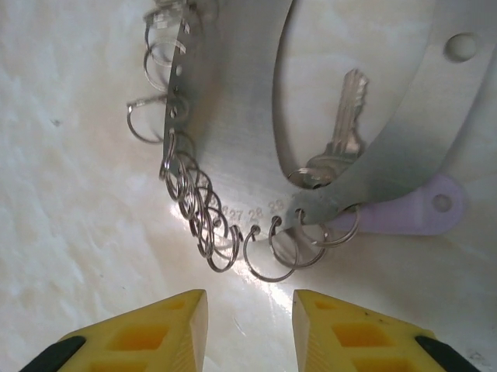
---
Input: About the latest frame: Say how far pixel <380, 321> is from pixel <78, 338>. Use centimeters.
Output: 6.6 cm
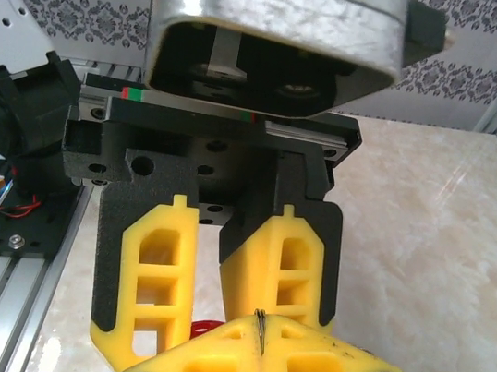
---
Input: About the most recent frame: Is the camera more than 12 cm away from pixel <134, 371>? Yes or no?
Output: no
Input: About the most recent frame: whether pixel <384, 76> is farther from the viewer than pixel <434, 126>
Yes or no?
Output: no
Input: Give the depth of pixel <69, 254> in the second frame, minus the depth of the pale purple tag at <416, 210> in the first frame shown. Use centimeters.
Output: 25.7 cm
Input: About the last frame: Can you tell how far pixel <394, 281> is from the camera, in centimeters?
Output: 40.6 cm
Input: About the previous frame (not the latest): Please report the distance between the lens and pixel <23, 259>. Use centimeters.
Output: 19.5 cm
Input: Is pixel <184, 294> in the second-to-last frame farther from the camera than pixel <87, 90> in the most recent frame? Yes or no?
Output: no
